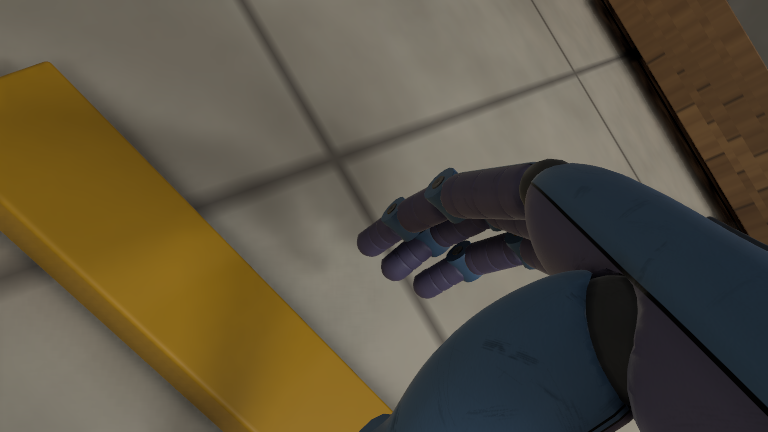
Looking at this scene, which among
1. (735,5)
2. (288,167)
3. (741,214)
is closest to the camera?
(288,167)

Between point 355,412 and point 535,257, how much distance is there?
102mm

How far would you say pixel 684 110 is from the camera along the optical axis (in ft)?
3.327

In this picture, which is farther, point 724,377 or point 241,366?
point 241,366

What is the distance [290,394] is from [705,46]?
110.0cm

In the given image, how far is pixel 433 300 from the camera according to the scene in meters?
0.308

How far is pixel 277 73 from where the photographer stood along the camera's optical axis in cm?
29.5

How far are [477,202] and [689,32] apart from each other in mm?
1060

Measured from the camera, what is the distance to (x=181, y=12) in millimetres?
263

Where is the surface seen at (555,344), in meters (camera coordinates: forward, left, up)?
(0.080, -0.028, -0.021)

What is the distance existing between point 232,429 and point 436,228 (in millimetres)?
115

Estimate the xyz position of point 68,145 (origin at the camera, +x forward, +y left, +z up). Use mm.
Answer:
(175, 114, 25)

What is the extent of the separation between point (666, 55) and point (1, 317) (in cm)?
116.0

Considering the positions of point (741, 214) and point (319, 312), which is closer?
point (319, 312)

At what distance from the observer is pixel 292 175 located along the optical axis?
270 millimetres

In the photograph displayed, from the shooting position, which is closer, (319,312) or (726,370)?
(726,370)

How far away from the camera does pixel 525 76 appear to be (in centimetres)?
59.9

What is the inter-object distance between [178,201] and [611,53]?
1.060 metres

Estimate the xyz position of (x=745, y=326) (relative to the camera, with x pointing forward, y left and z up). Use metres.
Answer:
(0.064, -0.048, -0.015)

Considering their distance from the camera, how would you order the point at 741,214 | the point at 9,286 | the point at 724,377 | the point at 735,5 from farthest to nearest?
the point at 735,5
the point at 741,214
the point at 9,286
the point at 724,377

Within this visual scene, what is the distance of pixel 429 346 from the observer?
0.946 feet

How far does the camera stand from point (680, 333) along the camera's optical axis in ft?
0.226

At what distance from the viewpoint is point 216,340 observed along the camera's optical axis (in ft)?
0.598
